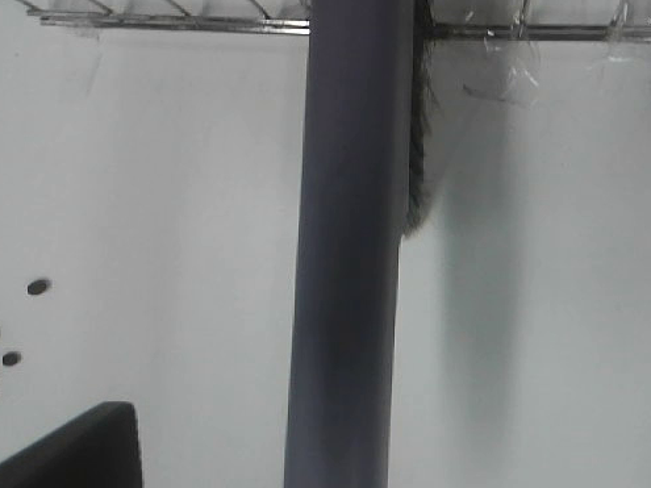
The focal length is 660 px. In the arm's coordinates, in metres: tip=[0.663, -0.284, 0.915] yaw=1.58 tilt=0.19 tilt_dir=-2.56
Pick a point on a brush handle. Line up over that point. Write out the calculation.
Brush handle: at (357, 128)
Going straight down, the gripper lands at: (436, 265)
Offset right in the picture ~ -0.019 m
Offset up in the picture ~ 0.058 m
Picture right, in the arm's axes = (cos(yaw), sin(yaw)) = (cos(1.58), sin(1.58)) = (-0.009, 1.000)
Picture up, in the arm's axes = (-sin(yaw), cos(yaw)) = (-1.000, -0.009)
Move = offset right * picture right + offset up * picture up = -0.019 * (-0.009, 1.000) + 0.058 * (-1.000, -0.009) = (-0.058, -0.020) m
Goal = tip + move = (0.663, -0.284) + (-0.058, -0.020) = (0.605, -0.304) m
Length of the move = sqrt((-0.058)**2 + (-0.020)**2) = 0.061 m
Lined up to begin with (within 0.02 m)? 0.061 >= 0.02, so no
